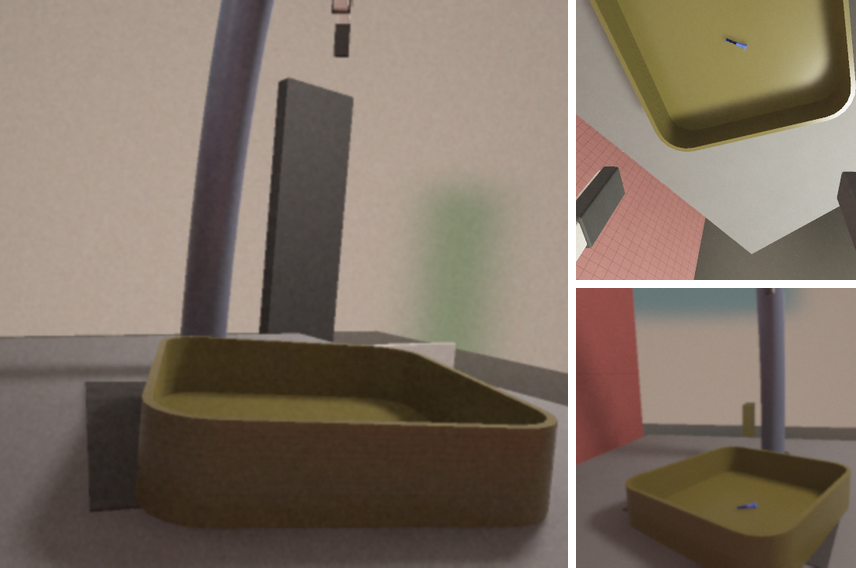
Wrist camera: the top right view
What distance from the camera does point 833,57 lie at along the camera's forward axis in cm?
42.0

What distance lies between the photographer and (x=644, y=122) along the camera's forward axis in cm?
52.1

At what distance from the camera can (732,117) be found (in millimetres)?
492

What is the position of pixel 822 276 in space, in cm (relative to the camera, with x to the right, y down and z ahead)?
(65.9, 84.5, 170.9)

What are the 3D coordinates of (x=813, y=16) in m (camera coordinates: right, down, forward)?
(0.139, -0.176, 0.396)

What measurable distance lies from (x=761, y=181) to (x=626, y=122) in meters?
0.27

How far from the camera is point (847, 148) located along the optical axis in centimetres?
50.3

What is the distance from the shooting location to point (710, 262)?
1729 millimetres

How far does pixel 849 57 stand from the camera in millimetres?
361

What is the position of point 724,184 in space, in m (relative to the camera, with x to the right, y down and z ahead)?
(0.018, 0.089, 0.574)

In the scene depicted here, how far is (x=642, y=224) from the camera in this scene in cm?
77.7

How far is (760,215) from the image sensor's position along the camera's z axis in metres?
0.61

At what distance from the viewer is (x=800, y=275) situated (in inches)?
67.70

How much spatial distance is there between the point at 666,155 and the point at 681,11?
0.25 m
